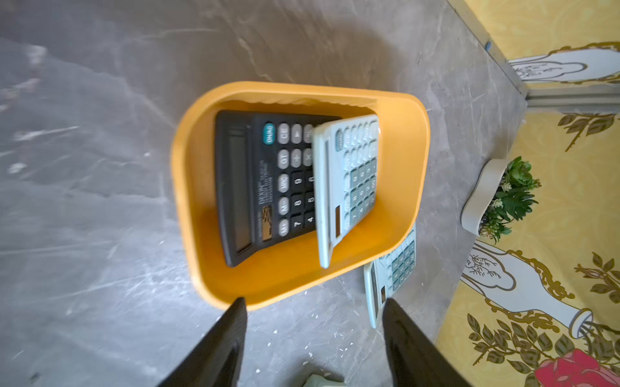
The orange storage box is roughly 16 cm across.
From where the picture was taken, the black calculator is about 18 cm away.
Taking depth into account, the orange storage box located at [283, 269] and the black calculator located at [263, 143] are 11 cm apart.
